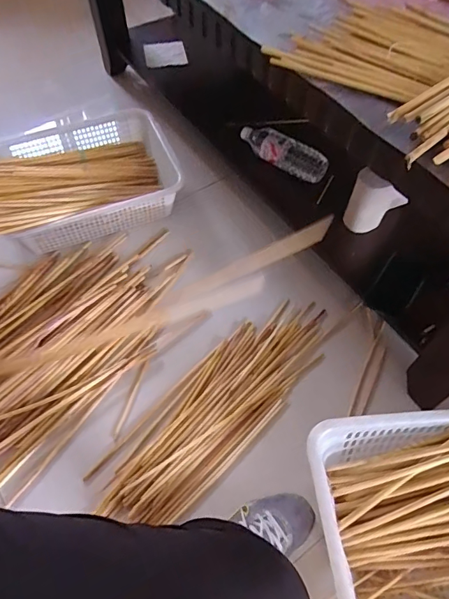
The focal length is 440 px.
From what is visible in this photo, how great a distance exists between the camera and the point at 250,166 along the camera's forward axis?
3.848ft

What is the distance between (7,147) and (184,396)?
757 millimetres

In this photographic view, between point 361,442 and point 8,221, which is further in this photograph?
point 8,221

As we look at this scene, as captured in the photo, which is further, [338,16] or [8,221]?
[8,221]

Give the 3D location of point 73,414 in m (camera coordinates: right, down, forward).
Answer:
(-0.284, 0.216, 0.820)

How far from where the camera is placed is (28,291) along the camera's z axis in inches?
37.75

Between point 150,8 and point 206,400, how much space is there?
58.99 inches

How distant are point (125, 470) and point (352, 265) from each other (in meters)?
0.61

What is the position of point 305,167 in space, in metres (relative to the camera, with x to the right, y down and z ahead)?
(0.188, -0.305, 1.007)

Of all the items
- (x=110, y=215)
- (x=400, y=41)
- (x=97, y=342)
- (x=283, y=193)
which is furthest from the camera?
(x=283, y=193)

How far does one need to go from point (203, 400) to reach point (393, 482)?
0.35 m

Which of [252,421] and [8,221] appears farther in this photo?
[8,221]

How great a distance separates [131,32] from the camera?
132.9 cm

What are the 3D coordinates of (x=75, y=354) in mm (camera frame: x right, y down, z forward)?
(-298, 110, 870)

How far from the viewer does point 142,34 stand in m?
1.34

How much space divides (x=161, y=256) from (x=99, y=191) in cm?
21.0

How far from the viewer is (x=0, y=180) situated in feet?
3.00

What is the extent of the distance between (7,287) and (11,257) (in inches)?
7.81

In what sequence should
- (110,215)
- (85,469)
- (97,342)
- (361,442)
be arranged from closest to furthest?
1. (361,442)
2. (85,469)
3. (97,342)
4. (110,215)

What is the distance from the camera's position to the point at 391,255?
907mm

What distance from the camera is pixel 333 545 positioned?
1.920ft

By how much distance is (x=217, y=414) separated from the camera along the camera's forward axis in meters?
0.81

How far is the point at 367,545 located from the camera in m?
0.65
